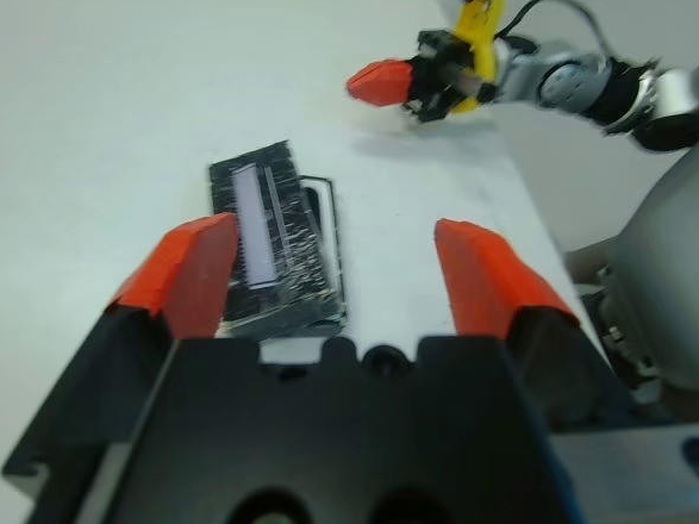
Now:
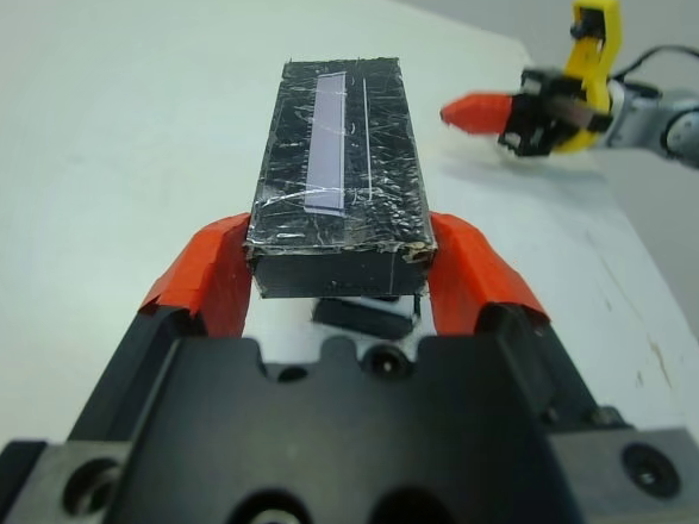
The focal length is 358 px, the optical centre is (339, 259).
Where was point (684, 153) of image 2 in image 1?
[556, 102]
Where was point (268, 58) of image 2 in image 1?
[152, 28]
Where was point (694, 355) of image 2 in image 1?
[563, 287]
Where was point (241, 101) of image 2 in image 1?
[133, 94]
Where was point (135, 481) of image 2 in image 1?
on the gripper
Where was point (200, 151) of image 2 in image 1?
[105, 169]
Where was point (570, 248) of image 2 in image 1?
[469, 208]
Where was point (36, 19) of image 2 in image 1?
out of view
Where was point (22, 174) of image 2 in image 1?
out of view
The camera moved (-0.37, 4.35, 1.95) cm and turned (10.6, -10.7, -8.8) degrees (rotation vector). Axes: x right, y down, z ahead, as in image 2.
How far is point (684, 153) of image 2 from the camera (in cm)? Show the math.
Match in image 1: (556, 102)
Lens distortion: too large to triangulate
Estimated depth ≈ 28.9 cm
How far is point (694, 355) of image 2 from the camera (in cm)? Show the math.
Match in image 1: (563, 287)
Lens distortion: too large to triangulate
Estimated depth ≈ 22.7 cm
